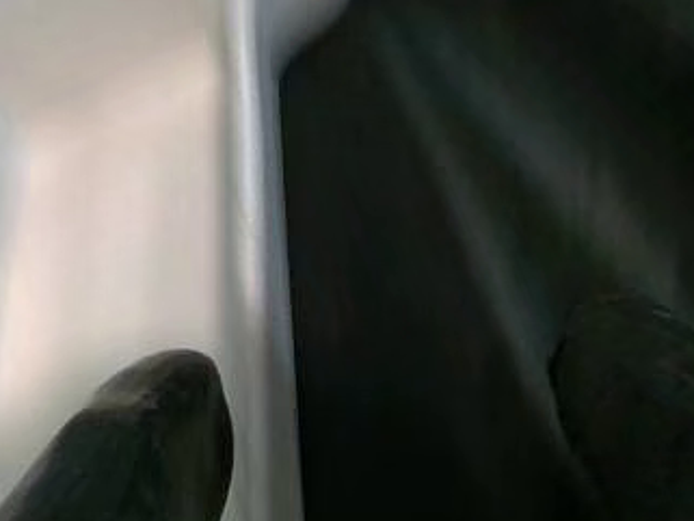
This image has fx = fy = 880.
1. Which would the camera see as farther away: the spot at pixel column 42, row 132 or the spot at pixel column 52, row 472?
the spot at pixel column 42, row 132
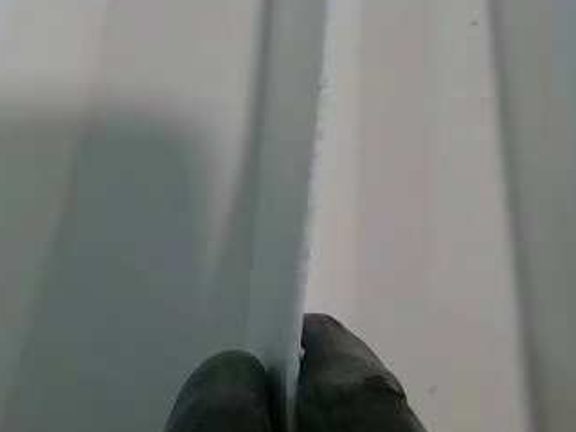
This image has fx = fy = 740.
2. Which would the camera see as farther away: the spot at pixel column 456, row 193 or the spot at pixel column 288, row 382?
the spot at pixel column 456, row 193
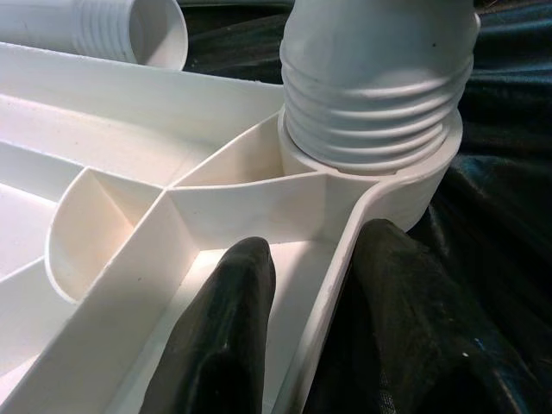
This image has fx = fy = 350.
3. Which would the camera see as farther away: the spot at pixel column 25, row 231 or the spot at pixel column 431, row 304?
the spot at pixel column 25, row 231
